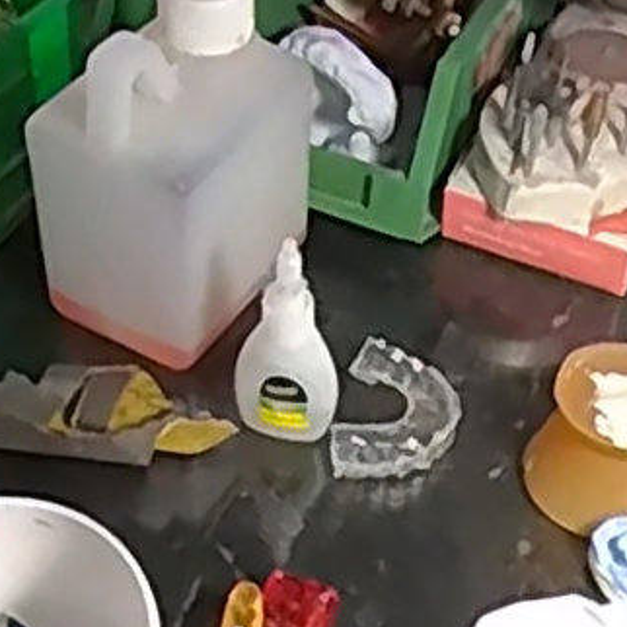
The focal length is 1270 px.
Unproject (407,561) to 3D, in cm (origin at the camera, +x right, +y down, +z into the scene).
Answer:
(3.1, 8.1, 42.3)

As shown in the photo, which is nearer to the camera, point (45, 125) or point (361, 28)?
point (45, 125)

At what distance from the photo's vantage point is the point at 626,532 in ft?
1.340

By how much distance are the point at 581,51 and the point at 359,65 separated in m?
0.087

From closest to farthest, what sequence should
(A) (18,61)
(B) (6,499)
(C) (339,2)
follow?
(B) (6,499)
(A) (18,61)
(C) (339,2)

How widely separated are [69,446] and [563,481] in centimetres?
16.8

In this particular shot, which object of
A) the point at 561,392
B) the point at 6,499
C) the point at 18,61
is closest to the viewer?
the point at 6,499

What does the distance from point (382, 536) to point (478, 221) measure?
14.7 cm

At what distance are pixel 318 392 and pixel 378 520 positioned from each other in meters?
0.048

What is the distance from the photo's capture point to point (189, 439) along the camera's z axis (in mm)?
445

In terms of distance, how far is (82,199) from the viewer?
1.435 feet

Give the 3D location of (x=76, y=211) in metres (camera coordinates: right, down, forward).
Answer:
(-0.083, -0.036, 0.442)

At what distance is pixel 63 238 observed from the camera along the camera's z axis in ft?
1.488

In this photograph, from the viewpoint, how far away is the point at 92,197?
0.435 metres

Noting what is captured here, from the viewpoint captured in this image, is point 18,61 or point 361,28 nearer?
point 18,61

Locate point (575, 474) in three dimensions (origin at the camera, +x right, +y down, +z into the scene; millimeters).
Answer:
(89, 55, 440)

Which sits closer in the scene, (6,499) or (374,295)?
(6,499)

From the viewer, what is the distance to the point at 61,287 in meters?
0.470

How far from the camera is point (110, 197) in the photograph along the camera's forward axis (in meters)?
0.430

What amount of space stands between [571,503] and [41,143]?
0.713 feet

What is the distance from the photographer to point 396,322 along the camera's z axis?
0.516 m

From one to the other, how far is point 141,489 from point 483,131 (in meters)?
0.192

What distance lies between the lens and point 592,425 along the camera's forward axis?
418 mm
